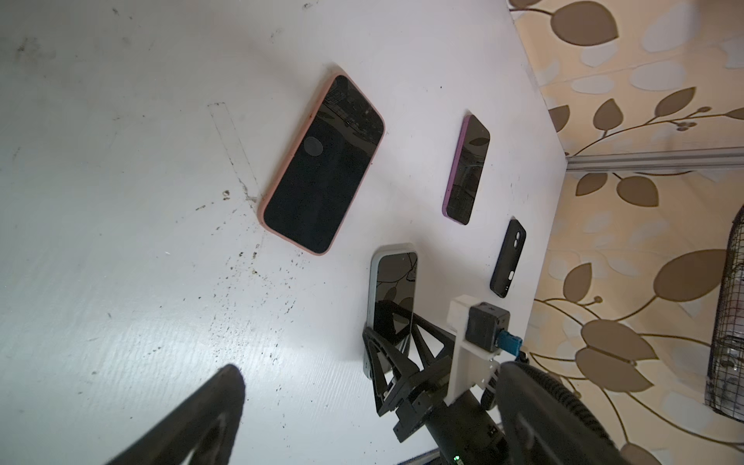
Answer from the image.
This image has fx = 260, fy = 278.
To slide the purple phone @ (474, 141) away from the pink-cased phone @ (339, 73), which way do I push it, left or right, from the camera's view?
right
Is it correct to say that the pink-cased phone @ (339, 73) sits nearer to the camera than the purple phone @ (474, 141)?
yes
If you subtract the horizontal image position of the pink-cased phone @ (339, 73) from that of the purple phone @ (474, 141), measured from the left edge, is the result positive?
yes
